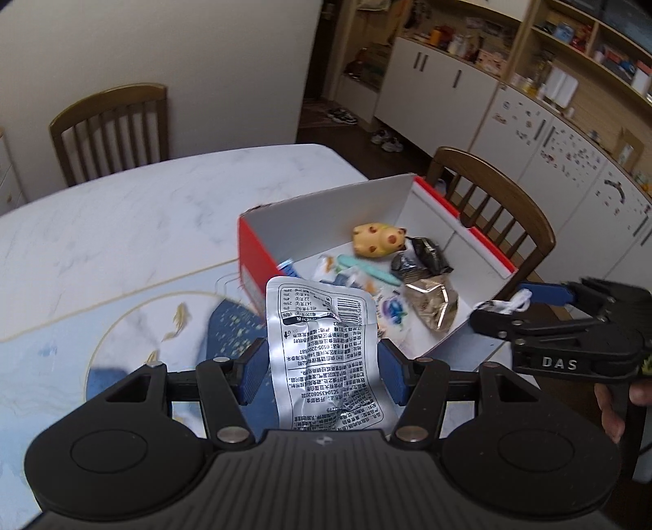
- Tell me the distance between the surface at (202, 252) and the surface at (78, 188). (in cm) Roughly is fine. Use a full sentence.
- The estimated distance from the surface at (78, 188) to the surface at (202, 252) is 33 centimeters.
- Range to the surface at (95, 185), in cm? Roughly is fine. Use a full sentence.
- From the viewpoint of this photo, the surface at (95, 185) is 44 centimeters away.
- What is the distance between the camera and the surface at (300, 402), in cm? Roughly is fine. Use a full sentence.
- The z-distance from the camera to the surface at (300, 402) is 14 centimeters.
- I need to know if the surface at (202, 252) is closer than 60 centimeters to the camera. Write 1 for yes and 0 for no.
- 1
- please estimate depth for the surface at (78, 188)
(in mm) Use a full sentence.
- The surface at (78, 188) is at a depth of 425 millimeters.
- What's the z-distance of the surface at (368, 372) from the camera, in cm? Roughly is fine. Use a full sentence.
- Looking through the camera, the surface at (368, 372) is about 16 centimeters away.
